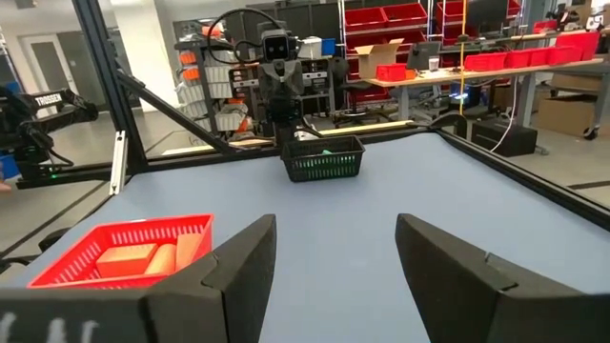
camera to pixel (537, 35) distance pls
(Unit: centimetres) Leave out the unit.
311
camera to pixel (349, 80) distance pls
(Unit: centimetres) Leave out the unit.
392
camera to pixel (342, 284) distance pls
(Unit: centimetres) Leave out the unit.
31
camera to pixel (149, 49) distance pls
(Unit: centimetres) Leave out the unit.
441
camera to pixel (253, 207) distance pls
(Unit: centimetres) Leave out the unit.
49
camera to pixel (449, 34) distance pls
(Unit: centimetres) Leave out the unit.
385
